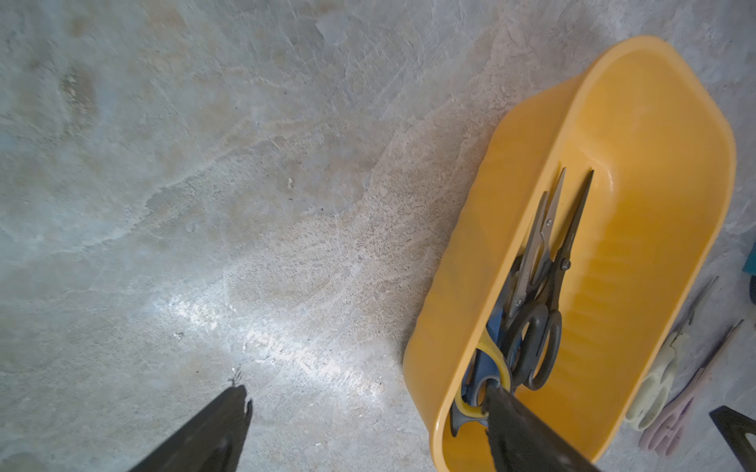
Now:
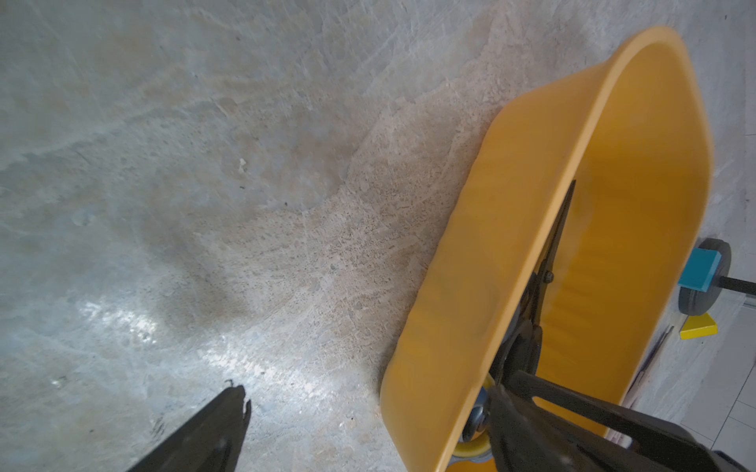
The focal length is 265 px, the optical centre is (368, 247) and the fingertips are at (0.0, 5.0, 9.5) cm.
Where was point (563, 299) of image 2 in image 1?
[586, 287]
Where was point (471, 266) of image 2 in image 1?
[472, 254]
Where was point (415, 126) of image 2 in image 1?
[425, 138]
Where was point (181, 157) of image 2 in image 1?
[249, 181]
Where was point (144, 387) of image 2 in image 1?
[228, 344]
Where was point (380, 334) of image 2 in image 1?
[402, 314]
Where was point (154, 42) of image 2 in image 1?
[232, 105]
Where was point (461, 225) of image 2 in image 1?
[467, 220]
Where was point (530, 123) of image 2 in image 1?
[523, 129]
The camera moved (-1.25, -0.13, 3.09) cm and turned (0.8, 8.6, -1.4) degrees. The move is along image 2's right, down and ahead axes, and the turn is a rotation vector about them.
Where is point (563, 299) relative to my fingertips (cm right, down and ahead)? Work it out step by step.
Same point in image 1: (586, 287)
Lens distortion: small
With the camera's turn undone = (586, 287) rotated by (-0.8, -8.6, 1.4) degrees = (526, 291)
Disparity in x = 526 - 563 = -37 px
Pixels from centre = 526 - 368 = 158 px
Depth = (focal length * move right - pixels from centre * move ahead) / disparity = (265 * (-1.25) - 158 * 3.09) / (-37) = (-331.25 - 488.22) / (-37) = -819.47 / (-37) = 22.1 cm
Right of the camera ≈ 16.4 cm
Down from the camera ≈ 4.1 cm
Offset = (right, down, depth) - fingertips = (16.4, 4.1, 22.1) - (0.0, 5.0, 9.5) = (16.4, -0.9, 12.6) cm
Between the fingers? no
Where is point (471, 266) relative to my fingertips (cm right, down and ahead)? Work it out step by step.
Same point in image 1: (472, 254)
Lens distortion: small
With the camera's turn undone = (472, 254) rotated by (-0.8, -8.6, 1.4) degrees = (428, 259)
Disparity in x = 428 - 471 = -43 px
Pixels from centre = 428 - 368 = 60 px
Depth = (focal length * move right - pixels from centre * move ahead) / disparity = (265 * (-1.25) - 60 * 3.09) / (-43) = (-331.25 - 185.4) / (-43) = -516.65 / (-43) = 12.0 cm
Right of the camera = (x - centre x) * depth / focal length = (471 - 368) * 12.0 / 265 = 4.7 cm
Down from the camera = (y - centre y) * depth / focal length = (266 - 247) * 12.0 / 265 = 0.9 cm
Offset = (right, down, depth) - fingertips = (4.7, 0.9, 12.0) - (0.0, 5.0, 9.5) = (4.7, -4.1, 2.5) cm
Between the fingers? no
